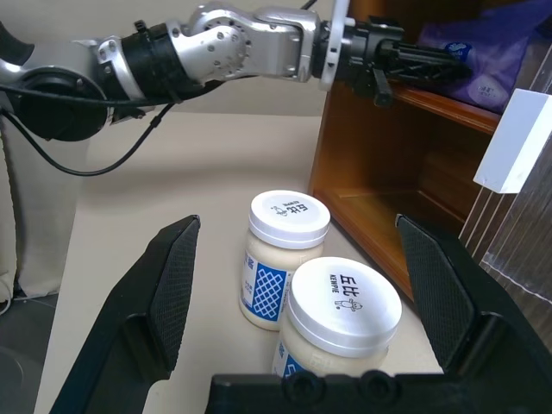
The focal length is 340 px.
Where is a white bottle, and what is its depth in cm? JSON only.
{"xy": [288, 220], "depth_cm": 20.4}
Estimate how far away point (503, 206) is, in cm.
18.2
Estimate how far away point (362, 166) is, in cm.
36.4
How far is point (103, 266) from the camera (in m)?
0.262
